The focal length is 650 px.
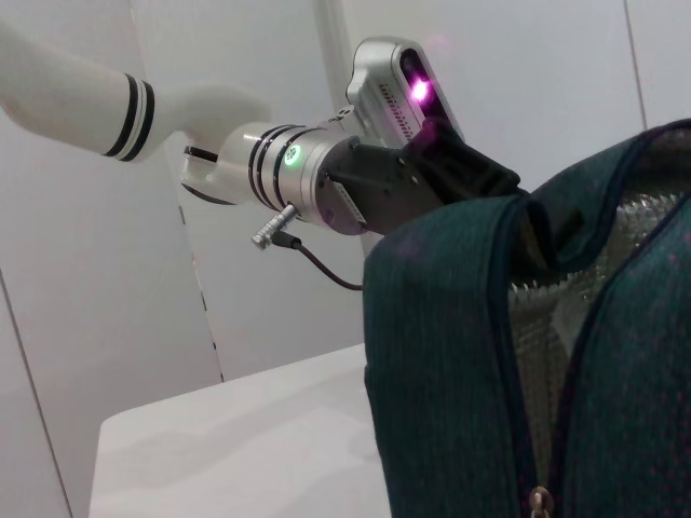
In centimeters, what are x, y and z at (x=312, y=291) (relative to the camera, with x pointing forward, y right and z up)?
(159.8, -9.9, -7.6)

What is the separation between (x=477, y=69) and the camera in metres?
0.884

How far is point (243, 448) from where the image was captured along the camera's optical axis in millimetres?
545

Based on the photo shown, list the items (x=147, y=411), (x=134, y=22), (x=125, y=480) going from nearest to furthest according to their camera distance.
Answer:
(x=125, y=480) → (x=147, y=411) → (x=134, y=22)

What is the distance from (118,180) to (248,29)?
0.439 m

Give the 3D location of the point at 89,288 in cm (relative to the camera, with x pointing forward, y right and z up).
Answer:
(147.4, -59.1, -6.2)

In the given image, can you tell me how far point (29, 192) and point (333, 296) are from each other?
0.712 m

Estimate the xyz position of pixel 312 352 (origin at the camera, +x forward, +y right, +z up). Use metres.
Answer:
(1.629, -0.101, -0.229)

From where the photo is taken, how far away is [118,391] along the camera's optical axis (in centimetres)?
151.7

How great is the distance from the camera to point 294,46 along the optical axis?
4.750ft

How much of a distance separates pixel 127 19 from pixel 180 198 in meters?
0.389

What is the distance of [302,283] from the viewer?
1589 millimetres

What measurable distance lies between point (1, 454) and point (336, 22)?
1.191 metres

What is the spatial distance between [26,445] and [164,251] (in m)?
0.519

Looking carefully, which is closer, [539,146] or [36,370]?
[539,146]

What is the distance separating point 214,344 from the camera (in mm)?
1565

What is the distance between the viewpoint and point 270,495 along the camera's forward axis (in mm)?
462

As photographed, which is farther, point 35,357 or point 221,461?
point 35,357

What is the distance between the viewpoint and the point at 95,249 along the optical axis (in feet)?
4.817

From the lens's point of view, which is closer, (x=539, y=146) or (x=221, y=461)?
(x=221, y=461)

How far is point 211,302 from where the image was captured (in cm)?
155.3

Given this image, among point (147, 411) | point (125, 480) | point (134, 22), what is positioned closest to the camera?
point (125, 480)

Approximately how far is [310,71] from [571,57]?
2.756ft
